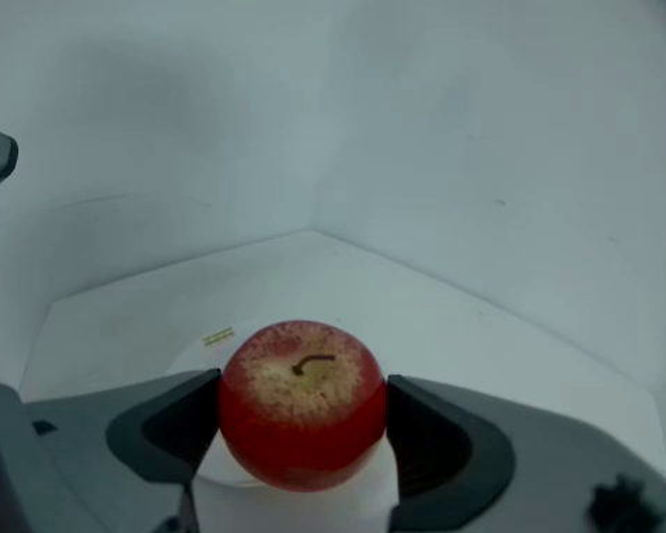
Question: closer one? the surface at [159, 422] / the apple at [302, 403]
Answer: The surface at [159, 422]

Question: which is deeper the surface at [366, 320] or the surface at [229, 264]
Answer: The surface at [229, 264]

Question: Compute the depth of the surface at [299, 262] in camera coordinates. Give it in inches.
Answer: Around 15.1 in

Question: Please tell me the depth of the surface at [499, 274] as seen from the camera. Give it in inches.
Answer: Around 11.3 in

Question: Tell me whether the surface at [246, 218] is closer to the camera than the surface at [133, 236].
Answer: Nope

